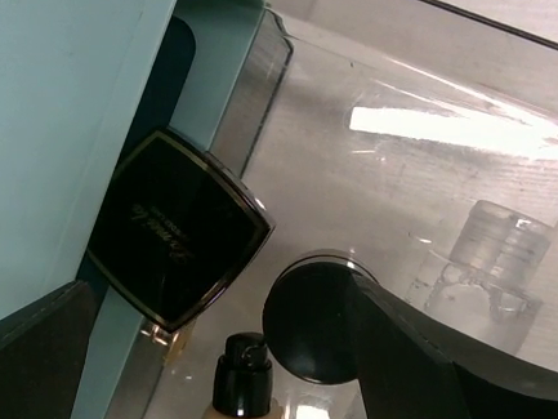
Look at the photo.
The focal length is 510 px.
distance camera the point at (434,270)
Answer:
~7.2 inches
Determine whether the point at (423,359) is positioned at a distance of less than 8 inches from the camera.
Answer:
yes
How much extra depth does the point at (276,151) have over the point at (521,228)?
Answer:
~5.0 inches
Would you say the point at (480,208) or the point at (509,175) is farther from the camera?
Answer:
the point at (509,175)
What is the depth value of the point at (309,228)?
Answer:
~11.8 inches
